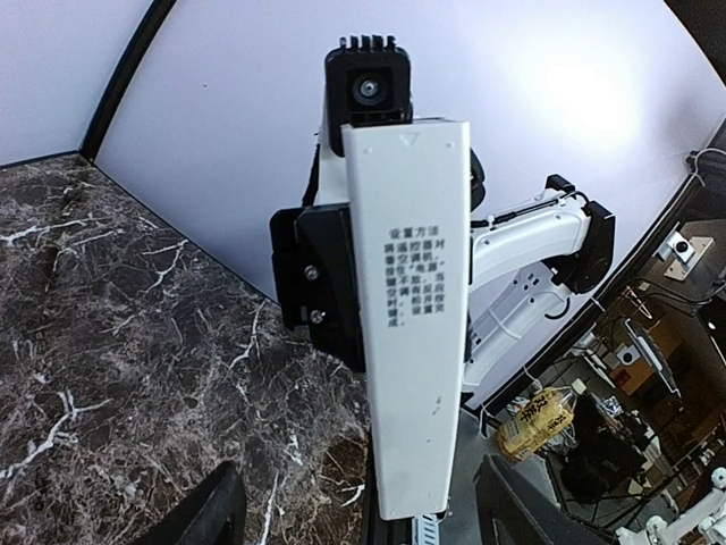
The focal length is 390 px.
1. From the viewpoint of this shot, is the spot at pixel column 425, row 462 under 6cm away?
no
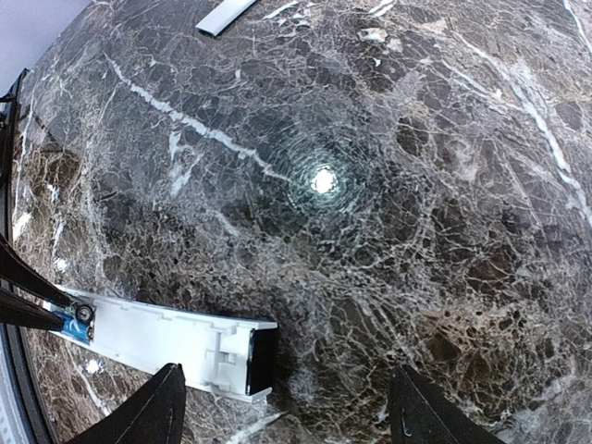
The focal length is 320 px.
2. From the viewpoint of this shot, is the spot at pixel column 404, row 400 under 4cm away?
no
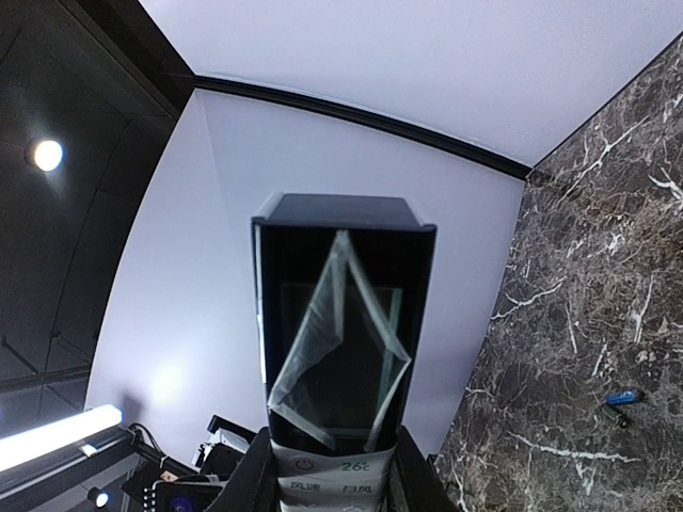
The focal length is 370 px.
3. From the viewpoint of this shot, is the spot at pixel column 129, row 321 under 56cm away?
no
